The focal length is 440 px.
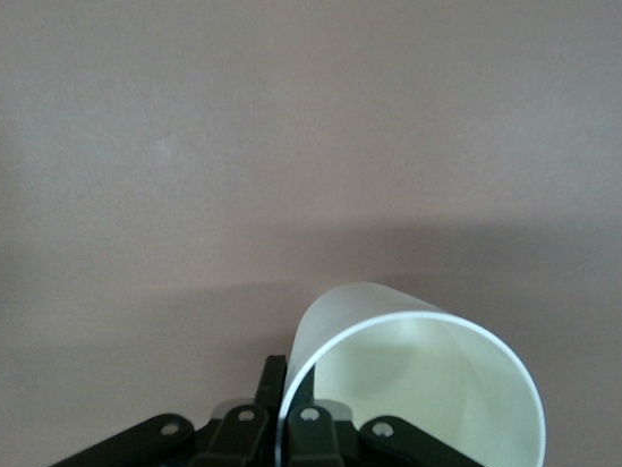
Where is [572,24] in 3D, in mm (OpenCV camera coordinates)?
(148, -119, 245)

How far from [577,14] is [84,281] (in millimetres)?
315

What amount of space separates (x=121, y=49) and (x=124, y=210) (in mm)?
86

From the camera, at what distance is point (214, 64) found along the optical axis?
0.237m

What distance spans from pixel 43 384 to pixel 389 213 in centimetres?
21.7

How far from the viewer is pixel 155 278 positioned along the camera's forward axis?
0.804ft

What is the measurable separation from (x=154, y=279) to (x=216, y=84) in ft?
0.369

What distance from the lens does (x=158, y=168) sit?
0.240 meters

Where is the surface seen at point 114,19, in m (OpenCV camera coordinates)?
(-0.104, -0.114, 0.233)

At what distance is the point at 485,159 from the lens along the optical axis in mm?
248

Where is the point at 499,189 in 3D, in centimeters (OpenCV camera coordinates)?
(10.8, -2.5, 25.0)

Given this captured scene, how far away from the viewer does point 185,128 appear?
0.239m

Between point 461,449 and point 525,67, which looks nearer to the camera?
point 461,449

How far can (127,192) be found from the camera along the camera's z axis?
24.1cm

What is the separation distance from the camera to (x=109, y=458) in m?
0.100

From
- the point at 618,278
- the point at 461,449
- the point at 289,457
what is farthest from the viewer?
the point at 618,278

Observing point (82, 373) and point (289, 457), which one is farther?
point (82, 373)

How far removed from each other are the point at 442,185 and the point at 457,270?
0.050m

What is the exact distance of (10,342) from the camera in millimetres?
244

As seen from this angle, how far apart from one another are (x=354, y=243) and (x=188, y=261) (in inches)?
3.66

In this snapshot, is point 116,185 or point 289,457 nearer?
point 289,457

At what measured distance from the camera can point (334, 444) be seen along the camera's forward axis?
106mm

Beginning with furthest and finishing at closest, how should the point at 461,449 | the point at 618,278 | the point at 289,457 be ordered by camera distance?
the point at 618,278 → the point at 461,449 → the point at 289,457
